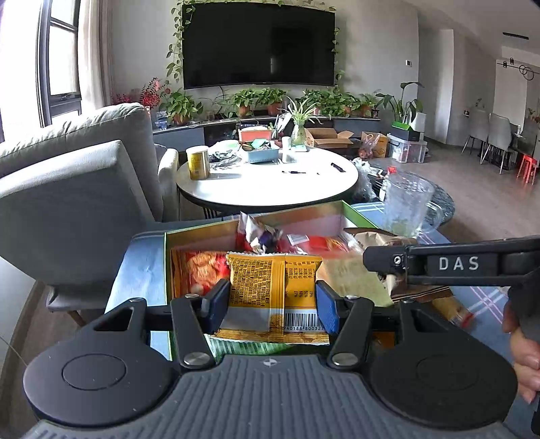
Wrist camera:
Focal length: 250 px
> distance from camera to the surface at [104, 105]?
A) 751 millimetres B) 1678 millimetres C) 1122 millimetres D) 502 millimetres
B)
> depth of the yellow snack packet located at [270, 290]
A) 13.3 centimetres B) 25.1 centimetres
A)
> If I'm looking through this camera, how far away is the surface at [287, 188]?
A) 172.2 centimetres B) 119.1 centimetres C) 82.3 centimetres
C)
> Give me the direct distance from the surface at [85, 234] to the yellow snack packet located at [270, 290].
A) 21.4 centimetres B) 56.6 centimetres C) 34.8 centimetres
B)
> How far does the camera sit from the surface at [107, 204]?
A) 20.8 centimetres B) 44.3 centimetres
B)
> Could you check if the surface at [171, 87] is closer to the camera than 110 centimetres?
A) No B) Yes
A)
